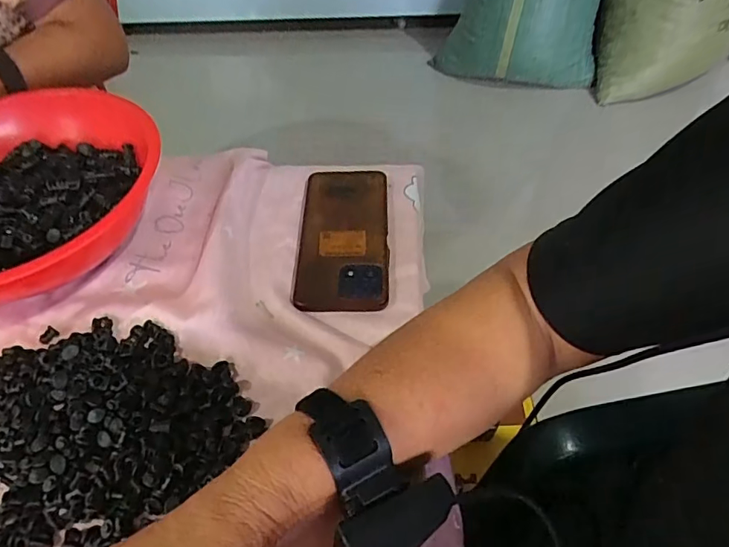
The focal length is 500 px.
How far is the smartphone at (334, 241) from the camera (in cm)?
44.1
